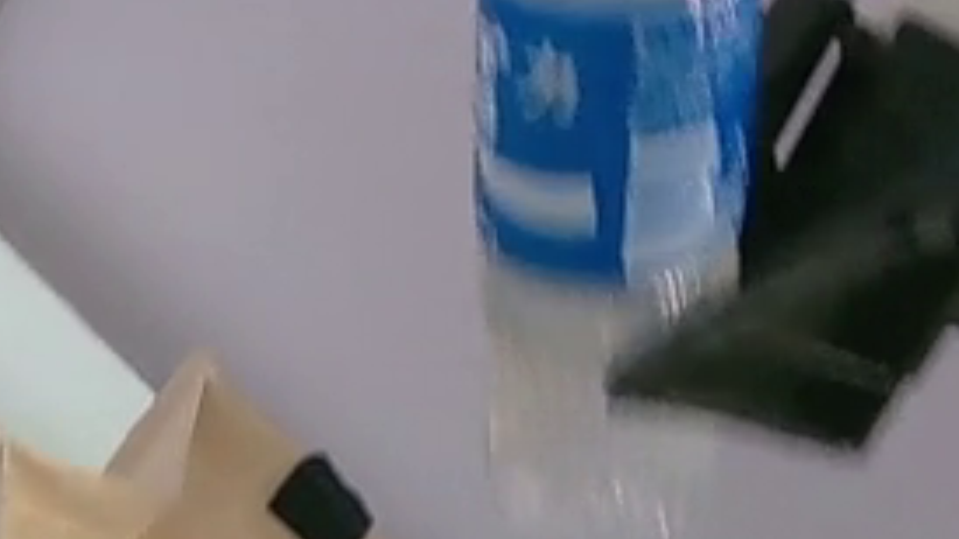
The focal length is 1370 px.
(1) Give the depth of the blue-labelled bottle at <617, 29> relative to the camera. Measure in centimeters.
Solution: Around 29.6 centimeters.
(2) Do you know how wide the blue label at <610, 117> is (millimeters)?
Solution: Around 63 millimeters.
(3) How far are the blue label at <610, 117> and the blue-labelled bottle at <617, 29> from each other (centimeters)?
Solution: Around 1.9 centimeters.
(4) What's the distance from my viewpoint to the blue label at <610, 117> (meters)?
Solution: Around 0.306 meters.
